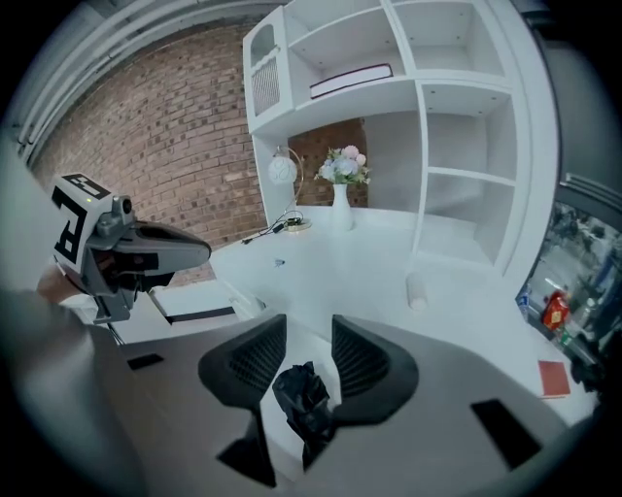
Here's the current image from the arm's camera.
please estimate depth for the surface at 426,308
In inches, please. Its depth is about 9.0 in.
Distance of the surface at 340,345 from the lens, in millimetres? I'd say 96 mm.
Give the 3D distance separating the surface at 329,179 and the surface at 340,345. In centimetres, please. They're about 57.5 cm apart.
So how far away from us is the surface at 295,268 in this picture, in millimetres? It's 408 mm away.
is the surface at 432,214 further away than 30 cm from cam Yes
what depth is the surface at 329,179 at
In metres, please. Somewhere near 0.554 m.
